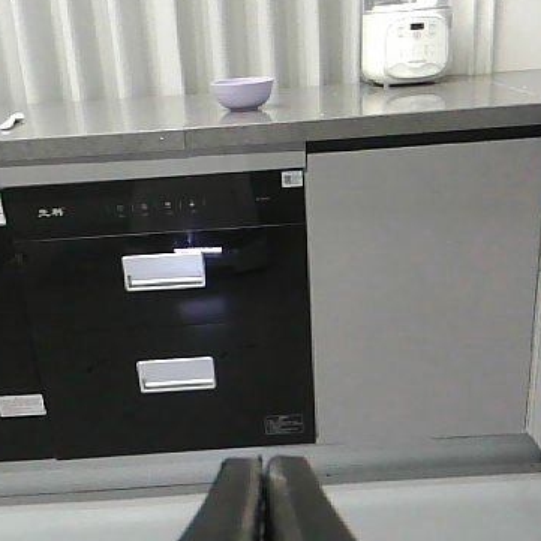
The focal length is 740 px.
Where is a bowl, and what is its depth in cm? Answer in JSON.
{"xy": [239, 93], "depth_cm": 149.8}
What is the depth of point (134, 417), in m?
1.631
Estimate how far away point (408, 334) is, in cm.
155.3
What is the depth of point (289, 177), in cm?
141.6
